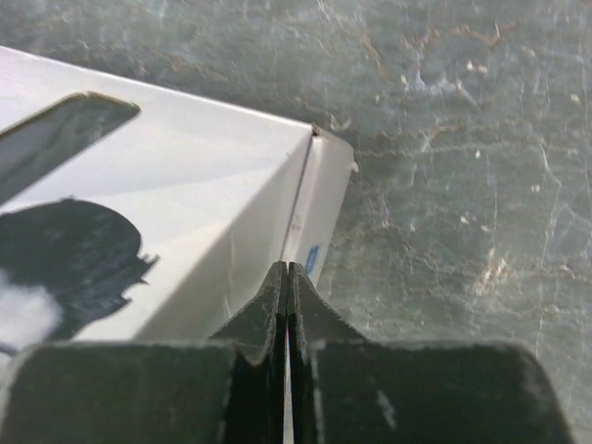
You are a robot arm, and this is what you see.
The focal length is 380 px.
Straight-line distance, the surface at x=156, y=391 to the surface at x=330, y=114, in mm?
Answer:
198 mm.
the surface at x=385, y=129 further than 500 mm from cam
Answer:
No.
How far into the scene is the surface at x=330, y=114, counting from the camera, in mm?
Answer:
213 mm.
Report the depth value at the surface at x=322, y=35. (Unit: mm)
Answer:
210 mm.
Measure the surface at x=385, y=129 to the surface at x=536, y=154, straight line. (Unit: mm)
Answer:
72 mm.
how far away is the surface at x=508, y=147 from the surface at x=108, y=291
(Unit: mm)
Answer:
180 mm.
depth of the surface at x=508, y=147
(Unit: mm)
Answer:
181 mm.
Tell me how far into the scene the surface at x=536, y=154 sits, measured from the camera. (Unit: mm)
Answer:
177 mm.
